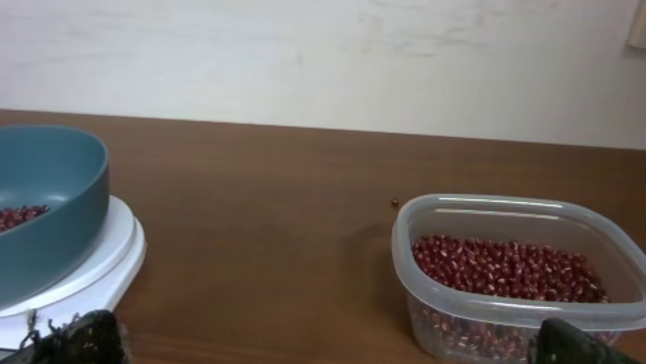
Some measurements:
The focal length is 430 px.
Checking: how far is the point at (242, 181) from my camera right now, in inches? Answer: Somewhere near 19.3 inches.
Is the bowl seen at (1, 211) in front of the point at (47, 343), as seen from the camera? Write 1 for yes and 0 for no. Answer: 0
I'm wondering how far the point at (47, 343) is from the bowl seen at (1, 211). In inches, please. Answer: Just about 13.8 inches.
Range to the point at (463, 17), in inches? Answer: It's about 21.1 inches away.
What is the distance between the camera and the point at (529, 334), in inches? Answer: 9.7 inches from the camera.
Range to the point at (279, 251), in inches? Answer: Estimated at 15.2 inches.
